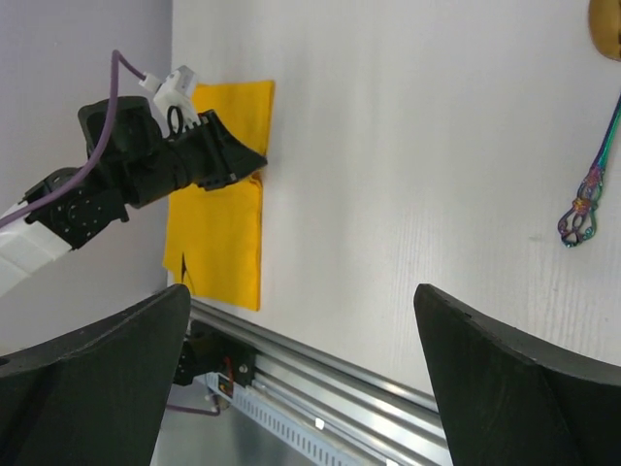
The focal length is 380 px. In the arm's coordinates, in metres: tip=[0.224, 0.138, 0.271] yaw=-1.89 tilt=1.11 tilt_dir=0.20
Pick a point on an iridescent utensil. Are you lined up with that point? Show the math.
Iridescent utensil: pixel (576, 225)
Spot straight below the gripper: (512, 263)
Gap right in the image ≈ 0.048 m
Gap up in the image ≈ 0.032 m
Image right, in the arm's axes = (cos(yaw), sin(yaw)) = (cos(-1.89), sin(-1.89)) = (-0.314, -0.949)
Image up, in the arm's axes = (-sin(yaw), cos(yaw)) = (0.949, -0.314)
Move = gap right × image right + gap up × image up = 0.048 × (-0.314, -0.949) + 0.032 × (0.949, -0.314) = (0.015, -0.056) m
Goal = tip + move = (0.224, 0.138) + (0.015, -0.056) = (0.239, 0.082) m
Length of the move = √(0.015² + (-0.056)²) = 0.058 m
Lined up (within 0.02 m)? 0.058 ≥ 0.02, so no
